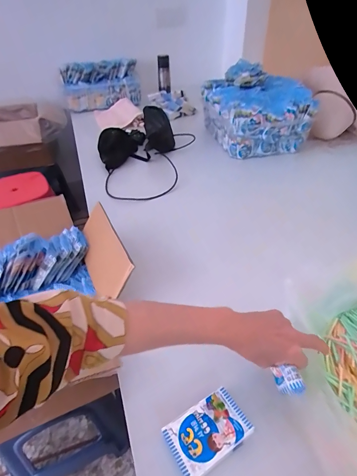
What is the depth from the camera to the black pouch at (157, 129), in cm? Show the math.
Edges: (158, 107), (160, 153)
Physical size parallel to the image plane ≈ 18.5 cm
Size in pixels = √((160 − 158)² + (153 − 107)²) = 46 px
Focal length ≈ 290 px
Depth = focal length × physical size / size in pixels = 290 × 18.5 / 46 = 116.6 cm
